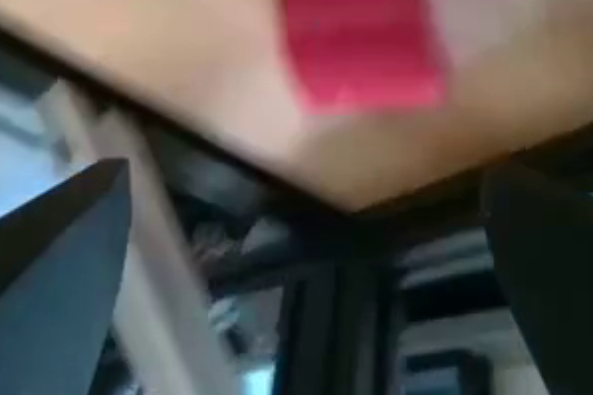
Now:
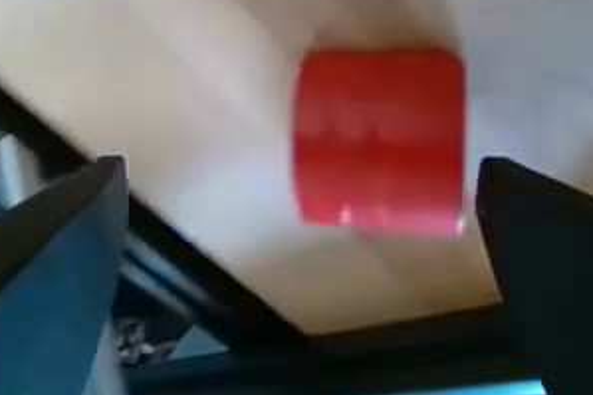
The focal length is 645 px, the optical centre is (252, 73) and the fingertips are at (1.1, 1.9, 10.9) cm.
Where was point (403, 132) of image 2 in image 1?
[373, 18]
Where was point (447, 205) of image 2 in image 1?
[428, 72]
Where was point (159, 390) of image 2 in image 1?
[239, 276]
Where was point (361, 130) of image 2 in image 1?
[339, 22]
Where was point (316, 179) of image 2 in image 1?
[316, 70]
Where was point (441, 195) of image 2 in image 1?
[420, 65]
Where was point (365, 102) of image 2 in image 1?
out of view
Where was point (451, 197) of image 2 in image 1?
[428, 64]
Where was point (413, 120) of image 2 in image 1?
[380, 5]
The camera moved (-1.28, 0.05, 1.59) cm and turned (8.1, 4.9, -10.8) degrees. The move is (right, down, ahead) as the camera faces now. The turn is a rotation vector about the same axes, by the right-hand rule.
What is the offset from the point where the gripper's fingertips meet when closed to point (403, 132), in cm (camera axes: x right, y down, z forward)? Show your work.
In image 1: (373, 18)
Lens distortion: small
Corrected for the turn = (373, 18) rotated by (-8.1, -4.9, 10.8) degrees = (316, 127)
Parallax in x = 316 − 403 = -87 px
Pixels from centre = 316 − 252 = 64 px
Depth = (focal length × move right − pixels from centre × move ahead) ÷ parallax = (645 × (-1.28) − 64 × 1.59) ÷ (-87) = (-825.6 − 101.76) ÷ (-87) = -927.36 ÷ (-87) = 10.7 cm
Right of the camera = (x − centre x) × depth ÷ focal length = (403 − 252) × 10.7 ÷ 645 = 2.5 cm
Down from the camera = (y − centre y) × depth ÷ focal length = (132 − 73) × 10.7 ÷ 645 = 1.0 cm
Offset = (right, down, depth) − fingertips = (2.5, 1.0, 10.7) − (1.1, 1.9, 10.9) = (1.4, -0.9, -0.2) cm
If I closed now, would that point be between the fingertips? yes
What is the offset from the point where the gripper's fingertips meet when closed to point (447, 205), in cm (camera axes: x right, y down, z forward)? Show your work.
In image 1: (428, 72)
Lens distortion: small
Corrected for the turn = (428, 72) rotated by (-8.1, -4.9, 10.8) degrees = (361, 190)
Parallax in x = 361 − 447 = -86 px
Pixels from centre = 361 − 252 = 109 px
Depth = (focal length × move right − pixels from centre × move ahead) ÷ parallax = (645 × (-1.28) − 109 × 1.59) ÷ (-86) = (-825.6 − 173.31) ÷ (-86) = -998.91 ÷ (-86) = 11.6 cm
Right of the camera = (x − centre x) × depth ÷ focal length = (447 − 252) × 11.6 ÷ 645 = 3.5 cm
Down from the camera = (y − centre y) × depth ÷ focal length = (205 − 73) × 11.6 ÷ 645 = 2.4 cm
Offset = (right, down, depth) − fingertips = (3.5, 2.4, 11.6) − (1.1, 1.9, 10.9) = (2.4, 0.5, 0.7) cm
If I closed now, would that point be between the fingertips? maybe
